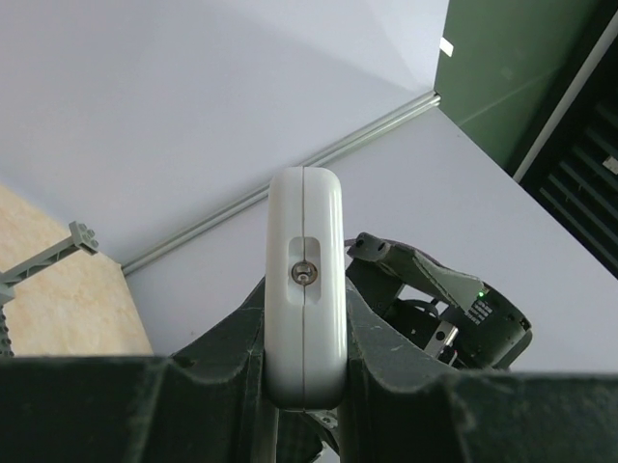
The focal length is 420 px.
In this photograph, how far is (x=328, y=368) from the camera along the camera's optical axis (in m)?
0.08

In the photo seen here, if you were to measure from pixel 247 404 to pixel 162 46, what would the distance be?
2.295 feet

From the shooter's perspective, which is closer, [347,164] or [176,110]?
[176,110]

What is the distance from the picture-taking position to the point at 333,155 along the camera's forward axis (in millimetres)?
1104

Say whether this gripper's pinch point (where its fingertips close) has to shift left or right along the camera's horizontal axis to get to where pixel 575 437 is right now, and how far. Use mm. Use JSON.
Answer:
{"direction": "right", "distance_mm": 22}

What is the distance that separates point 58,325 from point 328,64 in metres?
0.69

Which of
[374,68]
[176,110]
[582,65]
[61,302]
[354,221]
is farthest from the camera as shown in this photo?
[582,65]

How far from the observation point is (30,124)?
63.8cm

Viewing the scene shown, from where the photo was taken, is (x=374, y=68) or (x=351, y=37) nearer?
(x=351, y=37)

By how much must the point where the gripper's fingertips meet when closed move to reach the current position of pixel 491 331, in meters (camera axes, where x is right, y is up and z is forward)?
(0.138, -0.056, 0.164)

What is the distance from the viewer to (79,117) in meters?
0.67

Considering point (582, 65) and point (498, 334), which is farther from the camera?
point (582, 65)

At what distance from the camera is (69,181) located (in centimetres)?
76.0

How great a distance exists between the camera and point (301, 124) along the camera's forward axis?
38.74 inches

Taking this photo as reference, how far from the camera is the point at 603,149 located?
215.1cm

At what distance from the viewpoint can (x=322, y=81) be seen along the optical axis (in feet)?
2.97

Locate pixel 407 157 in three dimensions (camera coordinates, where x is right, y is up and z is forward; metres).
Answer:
(0.259, 0.195, 1.105)

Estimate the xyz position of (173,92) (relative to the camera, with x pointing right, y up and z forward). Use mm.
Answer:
(-239, 246, 730)

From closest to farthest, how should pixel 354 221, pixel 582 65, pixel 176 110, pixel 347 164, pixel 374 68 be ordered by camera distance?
pixel 176 110 → pixel 374 68 → pixel 354 221 → pixel 347 164 → pixel 582 65

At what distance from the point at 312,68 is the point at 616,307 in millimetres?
817

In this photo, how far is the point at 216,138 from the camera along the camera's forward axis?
87.3 cm

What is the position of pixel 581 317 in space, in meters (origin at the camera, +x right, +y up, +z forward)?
(0.578, -0.183, 0.880)

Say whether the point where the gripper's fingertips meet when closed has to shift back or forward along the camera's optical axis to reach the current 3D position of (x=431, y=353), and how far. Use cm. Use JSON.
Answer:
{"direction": "forward", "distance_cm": 11.7}

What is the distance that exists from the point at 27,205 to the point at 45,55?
0.880ft

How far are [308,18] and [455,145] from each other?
542 millimetres

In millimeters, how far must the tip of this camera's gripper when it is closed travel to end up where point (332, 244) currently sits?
60

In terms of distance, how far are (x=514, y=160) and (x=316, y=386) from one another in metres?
2.73
